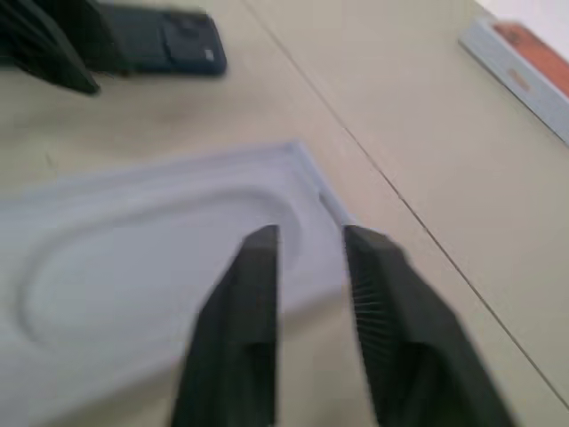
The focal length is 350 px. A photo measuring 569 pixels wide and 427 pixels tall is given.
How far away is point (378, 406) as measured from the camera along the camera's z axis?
68mm

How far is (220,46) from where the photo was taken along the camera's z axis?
25.3 cm

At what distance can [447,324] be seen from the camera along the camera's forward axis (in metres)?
0.06

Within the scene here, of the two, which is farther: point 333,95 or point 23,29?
point 333,95

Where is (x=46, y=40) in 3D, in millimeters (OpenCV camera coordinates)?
(-95, -71, 142)

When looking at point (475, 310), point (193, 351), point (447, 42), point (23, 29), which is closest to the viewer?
point (193, 351)

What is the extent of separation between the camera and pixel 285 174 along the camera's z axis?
21.0cm

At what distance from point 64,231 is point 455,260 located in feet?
0.70

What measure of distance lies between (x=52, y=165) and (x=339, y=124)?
18.2 centimetres

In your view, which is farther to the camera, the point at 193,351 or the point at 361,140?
the point at 361,140

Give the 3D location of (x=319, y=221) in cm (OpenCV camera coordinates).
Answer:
(2.2, 0.4, 19.7)

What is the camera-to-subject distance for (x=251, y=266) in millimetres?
74

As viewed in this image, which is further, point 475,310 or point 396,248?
point 475,310

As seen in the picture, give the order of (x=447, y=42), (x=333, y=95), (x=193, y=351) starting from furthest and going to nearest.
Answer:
(x=447, y=42) > (x=333, y=95) > (x=193, y=351)

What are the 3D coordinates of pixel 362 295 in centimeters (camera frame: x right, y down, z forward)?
(1.9, 1.9, 8.0)

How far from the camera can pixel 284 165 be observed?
214 mm

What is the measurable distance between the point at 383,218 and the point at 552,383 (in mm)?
121

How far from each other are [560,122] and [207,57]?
0.33 metres

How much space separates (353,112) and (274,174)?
0.10 meters

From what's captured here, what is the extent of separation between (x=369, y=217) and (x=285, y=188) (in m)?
0.05

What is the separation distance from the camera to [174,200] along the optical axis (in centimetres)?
17.8

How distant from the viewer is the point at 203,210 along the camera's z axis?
0.588 ft

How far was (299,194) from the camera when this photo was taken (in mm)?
204
